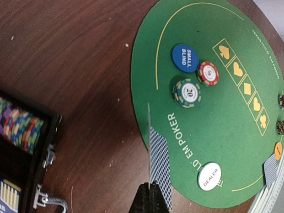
[request] What's the range from the camera to pixel column 94, row 63?
[reply] Approximately 19.0 centimeters.
[request] What's the range from the camera to pixel column 249, row 166?
[reply] Approximately 24.4 centimeters.
[request] What's the range from the camera to the blue small-blind disc at pixel column 184, row 58?
[reply] Approximately 22.2 centimeters.
[request] What's the range from the camera to the red chip at pixel column 208, row 73?
[reply] Approximately 22.4 centimeters.
[request] What's the range from the camera to the green chip at pixel column 187, row 93?
[reply] Approximately 20.4 centimeters.
[request] What's the range from the camera to pixel column 196, row 131?
[reply] Approximately 21.6 centimeters.
